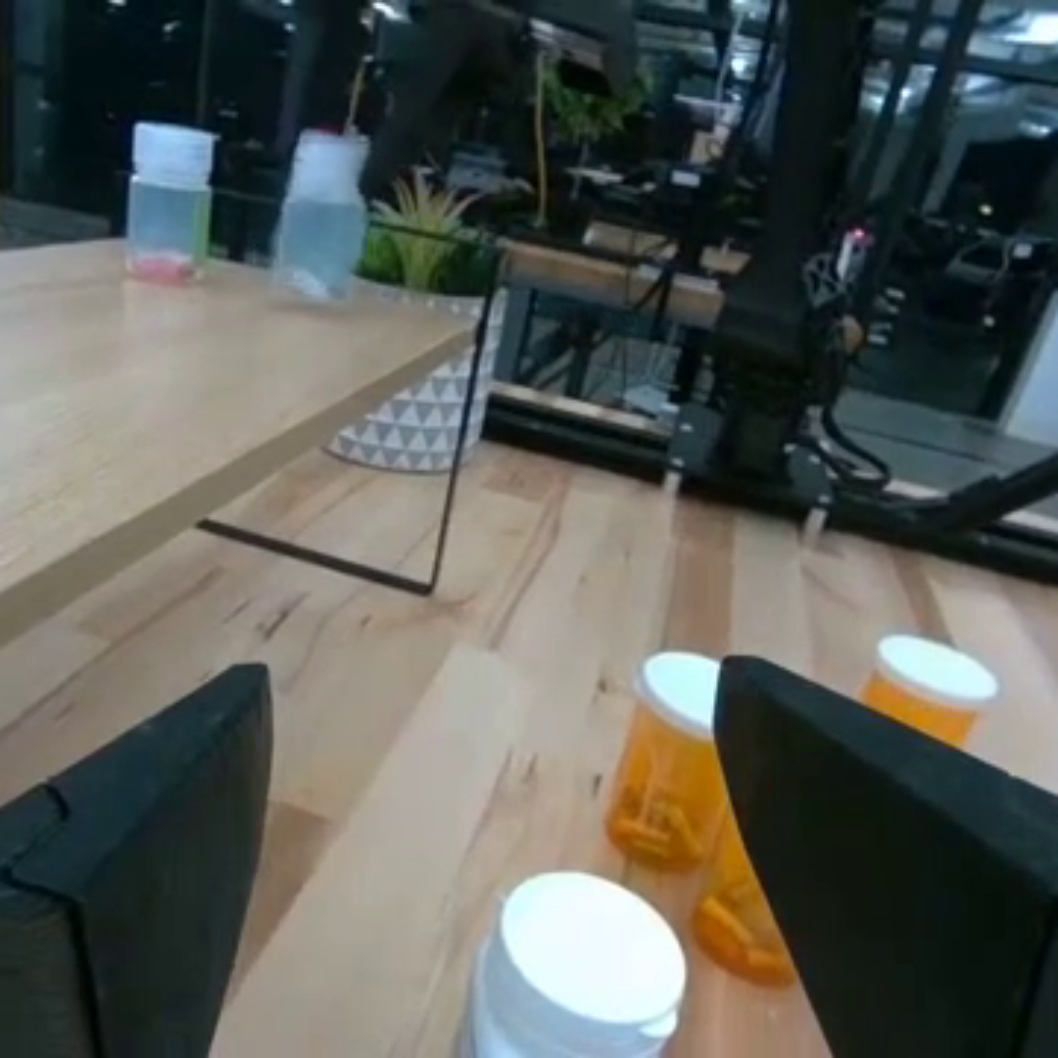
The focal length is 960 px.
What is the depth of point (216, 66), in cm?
386.7
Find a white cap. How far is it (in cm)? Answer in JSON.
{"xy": [921, 665], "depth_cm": 37.6}
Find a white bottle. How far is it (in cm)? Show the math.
Position in the image: (577, 988)
Edges: (477, 965), (683, 965)
Span in pixels = 683 - 477 = 206 px
Actual span ≈ 4.2 cm
Depth = focal length · actual span / span in pixels = 960 · 4.2 / 206 = 19.6 cm
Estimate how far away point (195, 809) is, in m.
0.078
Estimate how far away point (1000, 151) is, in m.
3.554
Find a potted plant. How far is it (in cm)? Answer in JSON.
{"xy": [427, 265], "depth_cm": 63.5}
